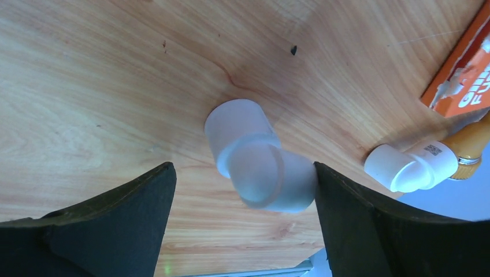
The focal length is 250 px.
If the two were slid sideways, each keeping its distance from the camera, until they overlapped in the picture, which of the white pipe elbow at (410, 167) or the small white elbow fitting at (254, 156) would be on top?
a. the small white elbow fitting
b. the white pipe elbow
a

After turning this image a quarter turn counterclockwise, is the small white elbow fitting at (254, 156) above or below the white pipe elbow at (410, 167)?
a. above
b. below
b

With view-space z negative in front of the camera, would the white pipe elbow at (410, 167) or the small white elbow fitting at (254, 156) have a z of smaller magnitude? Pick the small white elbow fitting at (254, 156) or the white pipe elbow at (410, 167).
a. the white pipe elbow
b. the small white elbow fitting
b

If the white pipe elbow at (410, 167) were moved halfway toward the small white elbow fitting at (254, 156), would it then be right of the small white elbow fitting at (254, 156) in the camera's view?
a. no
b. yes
b

